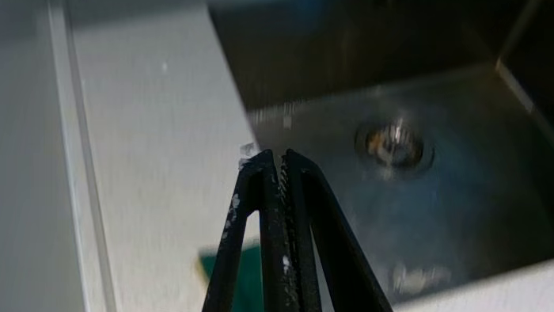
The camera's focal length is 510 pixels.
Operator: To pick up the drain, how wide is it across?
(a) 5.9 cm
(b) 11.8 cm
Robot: (b) 11.8 cm
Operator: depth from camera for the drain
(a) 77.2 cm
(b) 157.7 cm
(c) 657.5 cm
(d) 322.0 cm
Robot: (a) 77.2 cm
